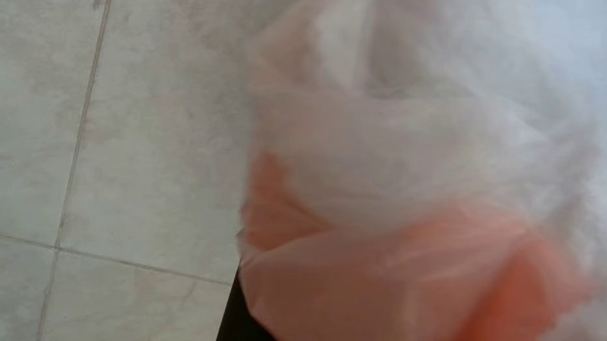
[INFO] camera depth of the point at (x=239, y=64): 32 centimeters
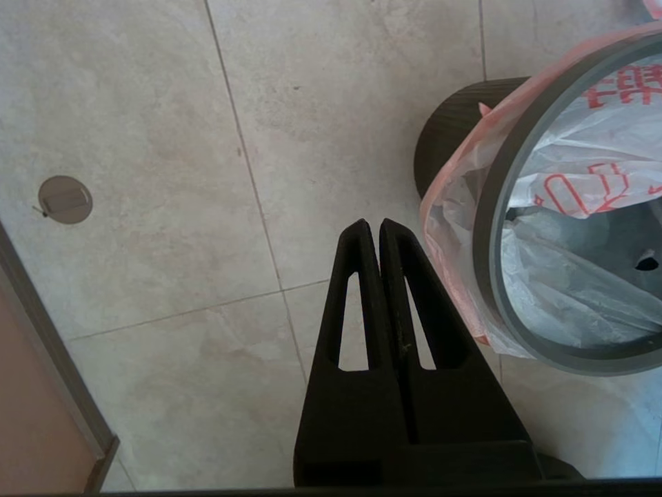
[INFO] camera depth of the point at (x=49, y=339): 59 centimeters
